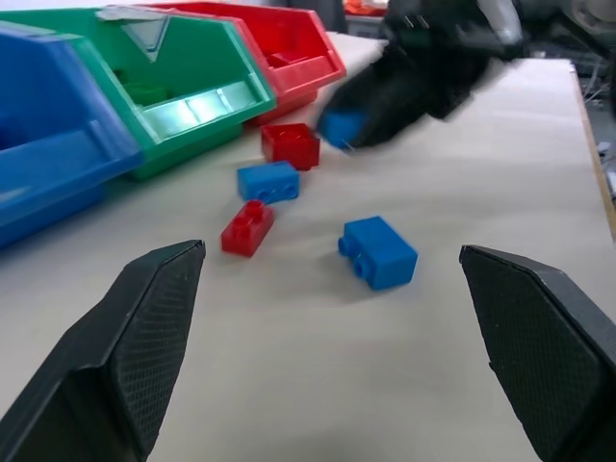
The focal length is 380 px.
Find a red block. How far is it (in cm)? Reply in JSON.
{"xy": [244, 233], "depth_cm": 18.2}
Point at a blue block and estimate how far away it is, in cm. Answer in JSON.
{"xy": [383, 260], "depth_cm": 16.0}
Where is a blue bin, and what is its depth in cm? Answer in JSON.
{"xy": [64, 141], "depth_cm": 17.2}
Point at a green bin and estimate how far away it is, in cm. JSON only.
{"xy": [141, 72], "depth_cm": 32.8}
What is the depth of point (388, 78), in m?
0.202
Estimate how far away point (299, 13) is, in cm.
38.8
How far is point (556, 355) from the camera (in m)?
0.064
